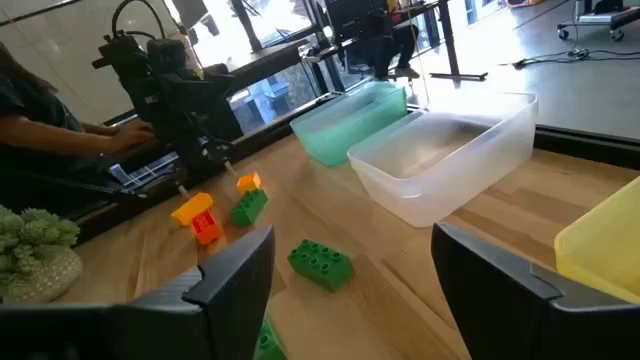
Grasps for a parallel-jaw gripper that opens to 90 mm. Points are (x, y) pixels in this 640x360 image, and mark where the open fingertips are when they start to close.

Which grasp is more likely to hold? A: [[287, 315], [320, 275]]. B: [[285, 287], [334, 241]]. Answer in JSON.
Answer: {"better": "B", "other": "finger_hits_object"}

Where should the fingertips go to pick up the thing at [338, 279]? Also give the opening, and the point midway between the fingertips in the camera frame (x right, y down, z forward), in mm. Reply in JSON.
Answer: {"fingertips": [[305, 295], [323, 241]], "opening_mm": 73, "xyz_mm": [-11, 88, 334]}

